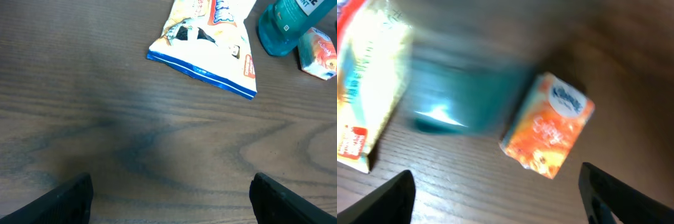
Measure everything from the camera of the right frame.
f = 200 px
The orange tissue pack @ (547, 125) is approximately 2.1 in in width.
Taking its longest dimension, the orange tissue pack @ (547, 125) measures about 3.1 in.
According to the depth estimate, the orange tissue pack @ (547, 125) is 6.6 in from the camera.
